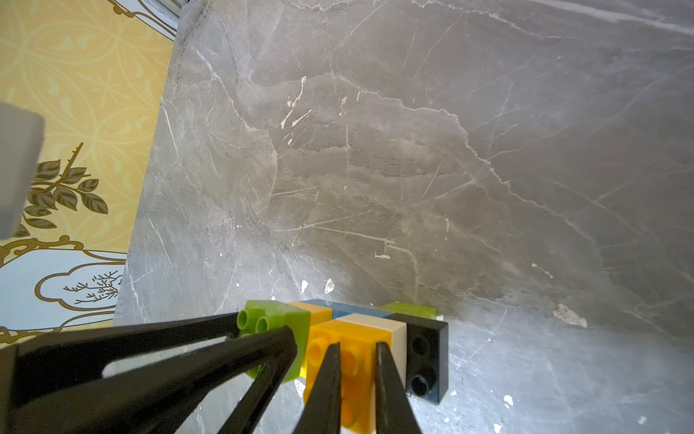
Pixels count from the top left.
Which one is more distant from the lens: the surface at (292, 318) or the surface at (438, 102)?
the surface at (438, 102)

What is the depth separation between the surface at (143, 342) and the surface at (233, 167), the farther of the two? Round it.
17 centimetres

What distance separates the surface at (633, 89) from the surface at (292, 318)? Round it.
20 centimetres

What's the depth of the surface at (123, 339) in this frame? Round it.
10 centimetres

